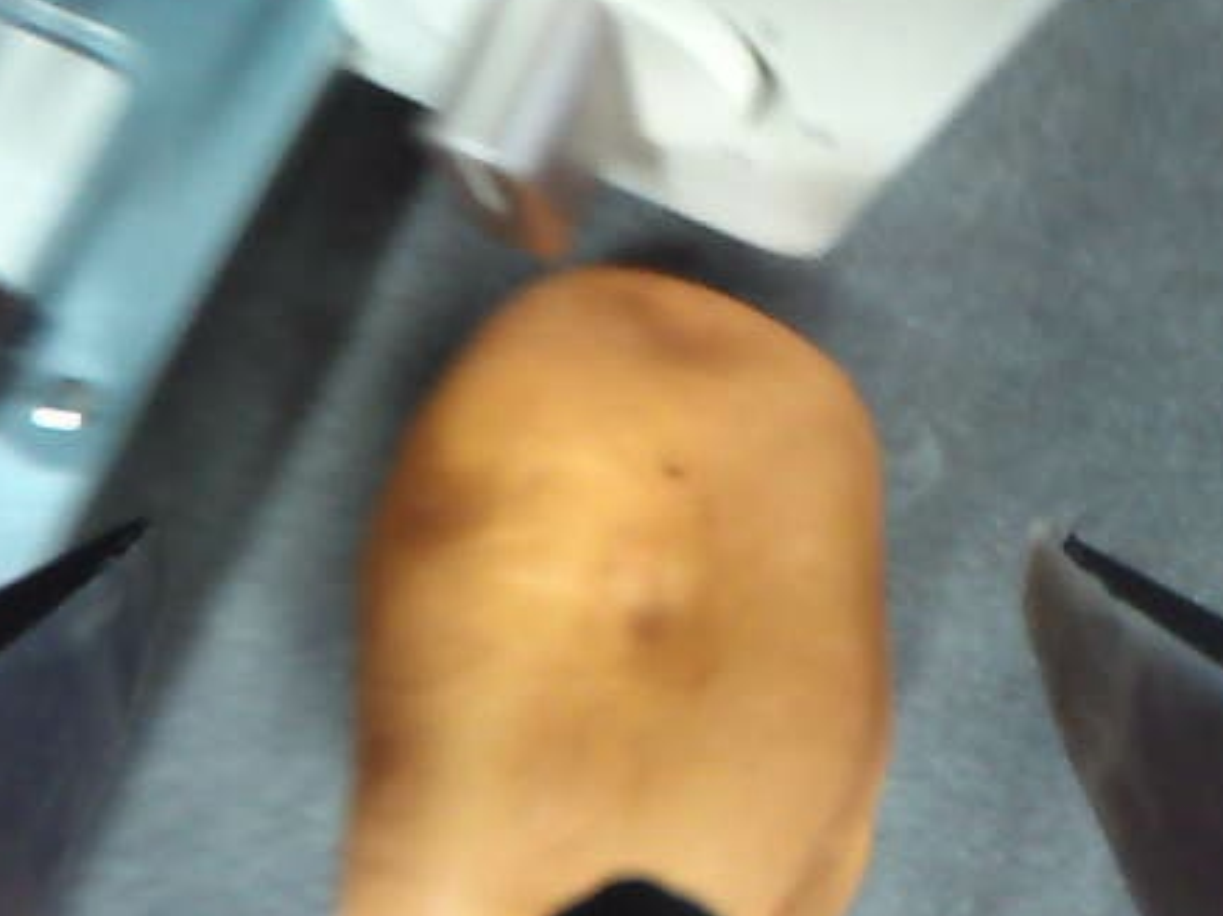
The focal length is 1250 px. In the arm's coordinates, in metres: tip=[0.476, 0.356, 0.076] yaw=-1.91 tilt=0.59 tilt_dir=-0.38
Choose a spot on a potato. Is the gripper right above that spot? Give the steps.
Potato: at (624, 624)
Spot straight below the gripper: (616, 553)
Gap right in the image ≈ 0.001 m
Gap up in the image ≈ -0.007 m
Image right, in the arm's axes = (cos(yaw), sin(yaw)) = (cos(-1.91), sin(-1.91)) = (-0.333, -0.943)
Image up, in the arm's axes = (-sin(yaw), cos(yaw)) = (0.943, -0.333)
Move = gap right × image right + gap up × image up = 0.001 × (-0.333, -0.943) + (-0.007) × (0.943, -0.333) = (-0.007, 0.001) m
Goal = tip + move = (0.476, 0.356) + (-0.007, 0.001) = (0.469, 0.357) m
Distance to move = √((-0.007)² + 0.001²) = 0.007 m
Lined up (within 0.02 m)? 0.007 < 0.02, so yes
